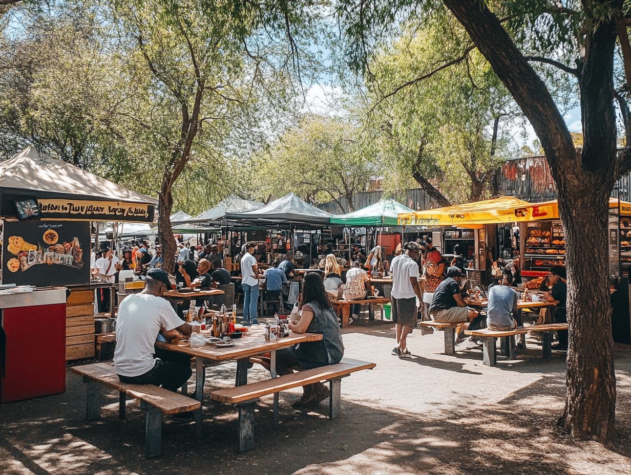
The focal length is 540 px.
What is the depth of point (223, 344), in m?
5.387
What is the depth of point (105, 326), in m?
8.633
